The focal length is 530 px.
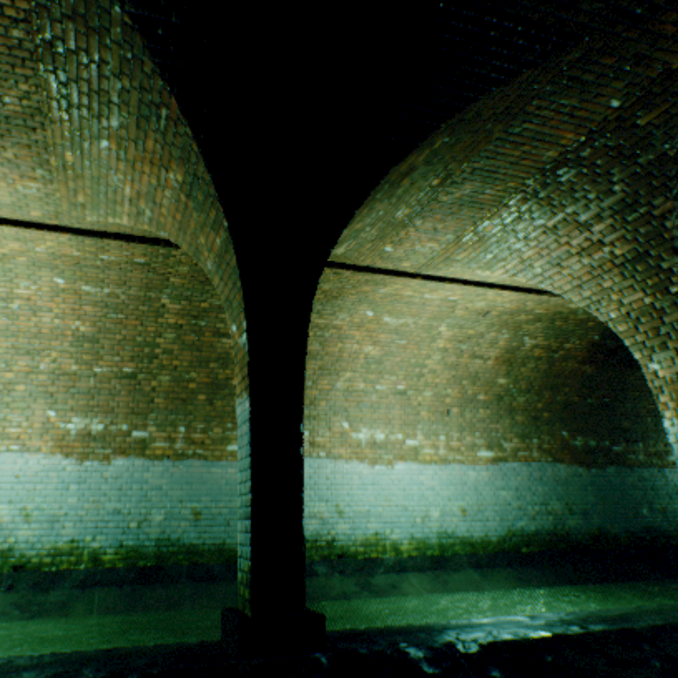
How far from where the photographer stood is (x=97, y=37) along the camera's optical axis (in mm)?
3686

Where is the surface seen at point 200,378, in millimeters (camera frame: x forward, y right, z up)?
(8845, -2389, -656)

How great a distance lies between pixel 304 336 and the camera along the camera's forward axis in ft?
14.8

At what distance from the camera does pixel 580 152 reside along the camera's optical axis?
18.6ft

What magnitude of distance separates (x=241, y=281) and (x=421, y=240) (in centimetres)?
359

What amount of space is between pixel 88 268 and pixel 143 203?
2.61 meters

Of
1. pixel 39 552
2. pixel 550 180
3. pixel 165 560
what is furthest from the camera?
pixel 165 560

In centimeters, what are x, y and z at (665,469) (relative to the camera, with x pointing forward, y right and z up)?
(1274, 711, -286)

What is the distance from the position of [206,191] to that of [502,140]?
3.02 metres

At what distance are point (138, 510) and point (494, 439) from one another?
6.93 metres

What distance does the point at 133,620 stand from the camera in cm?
672

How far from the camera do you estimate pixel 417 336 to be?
10014 millimetres

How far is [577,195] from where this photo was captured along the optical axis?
6.19 meters

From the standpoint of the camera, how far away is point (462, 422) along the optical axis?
10895 mm

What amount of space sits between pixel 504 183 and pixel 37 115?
487cm

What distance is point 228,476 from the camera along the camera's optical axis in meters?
8.80

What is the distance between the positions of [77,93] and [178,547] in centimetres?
664

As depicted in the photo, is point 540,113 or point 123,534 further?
point 123,534

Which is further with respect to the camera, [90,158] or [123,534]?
[123,534]

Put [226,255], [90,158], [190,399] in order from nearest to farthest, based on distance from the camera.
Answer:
[226,255], [90,158], [190,399]

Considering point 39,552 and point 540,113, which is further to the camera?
point 39,552

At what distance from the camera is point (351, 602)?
8.11 meters

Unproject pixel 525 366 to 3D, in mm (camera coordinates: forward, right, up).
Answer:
(11253, 3698, -535)
